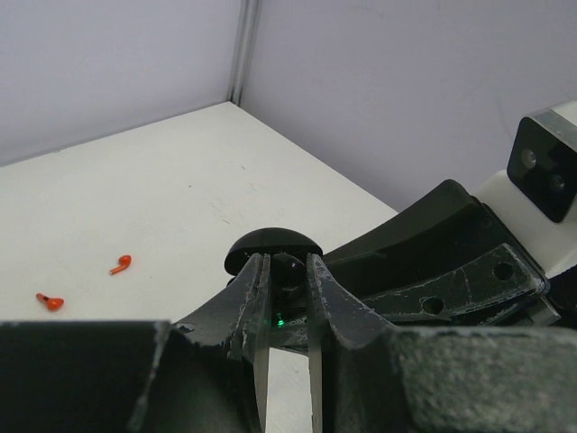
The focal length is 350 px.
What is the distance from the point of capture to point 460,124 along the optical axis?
60.3 centimetres

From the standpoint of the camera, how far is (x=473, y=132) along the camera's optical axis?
0.596m

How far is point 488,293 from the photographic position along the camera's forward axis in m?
0.152

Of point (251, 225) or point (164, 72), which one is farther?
point (164, 72)

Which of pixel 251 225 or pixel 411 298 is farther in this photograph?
pixel 251 225

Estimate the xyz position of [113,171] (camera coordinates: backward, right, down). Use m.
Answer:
(-0.573, -0.287, -0.079)

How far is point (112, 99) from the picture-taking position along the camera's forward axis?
62.3cm

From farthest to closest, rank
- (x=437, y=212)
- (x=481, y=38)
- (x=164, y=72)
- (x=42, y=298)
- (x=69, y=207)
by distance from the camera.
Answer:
(x=164, y=72), (x=481, y=38), (x=69, y=207), (x=42, y=298), (x=437, y=212)

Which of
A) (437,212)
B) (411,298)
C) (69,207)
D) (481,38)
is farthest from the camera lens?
(481,38)

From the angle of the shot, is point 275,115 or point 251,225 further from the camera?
point 275,115

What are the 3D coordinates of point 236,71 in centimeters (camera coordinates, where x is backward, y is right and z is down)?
(-82.0, -12.1, -34.5)

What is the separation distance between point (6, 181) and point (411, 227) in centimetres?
57.2

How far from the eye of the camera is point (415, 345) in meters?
0.033

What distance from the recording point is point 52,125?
567mm

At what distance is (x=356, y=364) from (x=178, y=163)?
0.632 m

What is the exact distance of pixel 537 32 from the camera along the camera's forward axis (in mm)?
494

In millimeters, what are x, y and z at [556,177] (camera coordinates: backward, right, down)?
(-152, 117, -19)

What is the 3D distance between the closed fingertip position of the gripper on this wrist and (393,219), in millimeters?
74

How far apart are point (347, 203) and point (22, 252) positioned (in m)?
0.508

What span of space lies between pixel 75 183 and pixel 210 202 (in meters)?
0.205

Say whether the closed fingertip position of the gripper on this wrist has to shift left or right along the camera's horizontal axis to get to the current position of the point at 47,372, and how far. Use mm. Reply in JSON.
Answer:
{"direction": "left", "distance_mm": 22}

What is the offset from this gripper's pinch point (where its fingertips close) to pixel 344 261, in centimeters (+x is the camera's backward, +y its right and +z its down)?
(-3.4, 2.9, 0.3)

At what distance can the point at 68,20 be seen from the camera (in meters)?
0.499

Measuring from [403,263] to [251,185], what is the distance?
47.8cm

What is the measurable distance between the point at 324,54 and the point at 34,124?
521 millimetres

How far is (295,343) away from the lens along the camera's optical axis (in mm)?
166

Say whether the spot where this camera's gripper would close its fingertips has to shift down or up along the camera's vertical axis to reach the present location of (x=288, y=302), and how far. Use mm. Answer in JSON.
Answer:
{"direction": "down", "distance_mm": 19}
